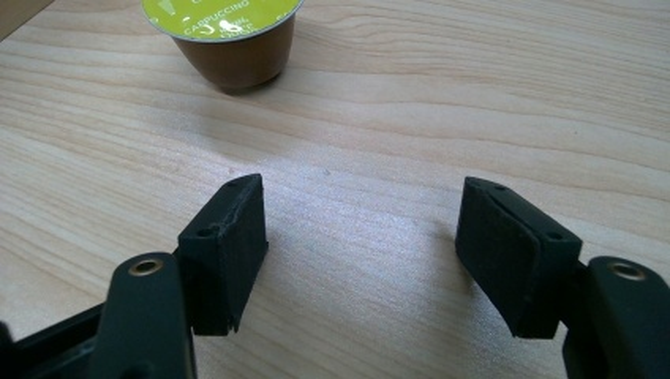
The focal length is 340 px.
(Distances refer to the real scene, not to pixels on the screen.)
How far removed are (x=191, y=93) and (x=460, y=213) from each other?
0.111 metres

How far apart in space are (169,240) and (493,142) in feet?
0.386

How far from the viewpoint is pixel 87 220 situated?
111 millimetres

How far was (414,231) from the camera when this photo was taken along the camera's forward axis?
4.33 inches

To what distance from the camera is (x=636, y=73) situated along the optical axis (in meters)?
0.145

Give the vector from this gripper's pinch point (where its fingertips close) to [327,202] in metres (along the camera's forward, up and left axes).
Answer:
(0.002, 0.002, 0.011)

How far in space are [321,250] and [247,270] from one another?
3.5cm

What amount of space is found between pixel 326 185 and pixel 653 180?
11.5 cm

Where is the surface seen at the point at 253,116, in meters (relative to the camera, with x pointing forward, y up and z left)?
(0.132, 0.028, 0.031)

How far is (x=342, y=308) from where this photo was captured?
99mm

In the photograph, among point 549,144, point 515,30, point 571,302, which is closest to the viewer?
point 571,302

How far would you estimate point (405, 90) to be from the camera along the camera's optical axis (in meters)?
0.139

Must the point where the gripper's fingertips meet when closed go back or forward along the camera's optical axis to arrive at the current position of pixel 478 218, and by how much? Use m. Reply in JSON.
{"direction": "back", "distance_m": 0.030}

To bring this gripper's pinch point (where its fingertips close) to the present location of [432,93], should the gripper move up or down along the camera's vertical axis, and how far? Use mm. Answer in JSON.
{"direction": "up", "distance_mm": 45}

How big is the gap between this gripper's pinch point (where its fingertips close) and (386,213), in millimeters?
8

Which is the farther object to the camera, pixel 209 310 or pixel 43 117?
pixel 43 117

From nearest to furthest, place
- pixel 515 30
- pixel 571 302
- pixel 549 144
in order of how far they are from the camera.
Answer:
1. pixel 571 302
2. pixel 549 144
3. pixel 515 30

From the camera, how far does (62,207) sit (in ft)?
0.372

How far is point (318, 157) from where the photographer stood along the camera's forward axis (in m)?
0.124

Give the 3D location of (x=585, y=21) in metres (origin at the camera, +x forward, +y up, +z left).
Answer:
(0.162, 0.080, -0.119)

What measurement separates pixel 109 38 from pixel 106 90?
0.108ft

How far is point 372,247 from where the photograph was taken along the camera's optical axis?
0.353 ft

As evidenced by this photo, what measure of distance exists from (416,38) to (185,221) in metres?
0.124

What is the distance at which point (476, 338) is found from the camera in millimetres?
95

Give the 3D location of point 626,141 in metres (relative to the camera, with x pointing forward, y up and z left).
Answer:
(0.128, 0.018, -0.110)

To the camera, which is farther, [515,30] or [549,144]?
[515,30]

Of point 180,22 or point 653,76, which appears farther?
point 653,76
